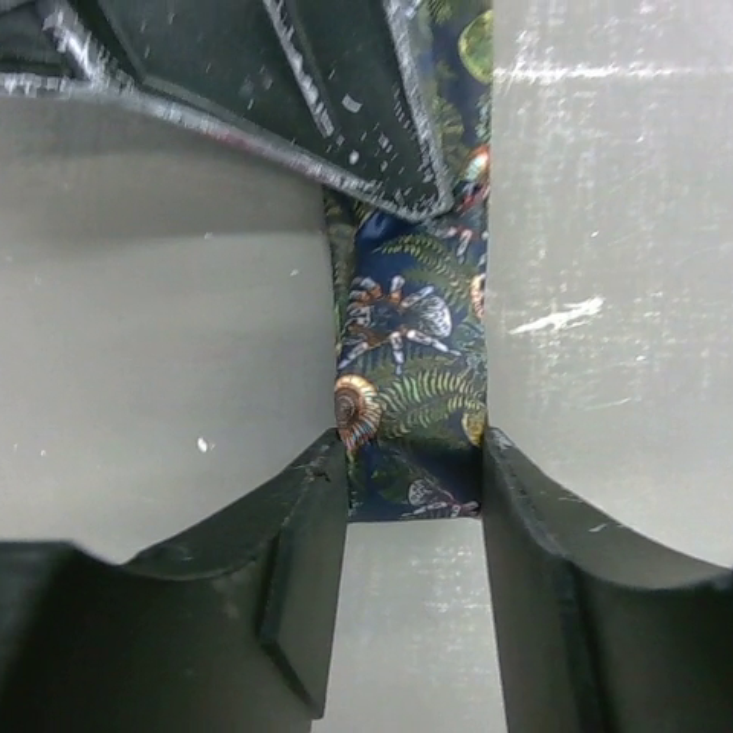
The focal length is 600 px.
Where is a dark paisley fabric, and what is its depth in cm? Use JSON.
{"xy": [410, 390], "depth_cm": 13.6}
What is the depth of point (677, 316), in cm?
17.3
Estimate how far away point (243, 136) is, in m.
0.13
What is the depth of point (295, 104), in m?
0.13
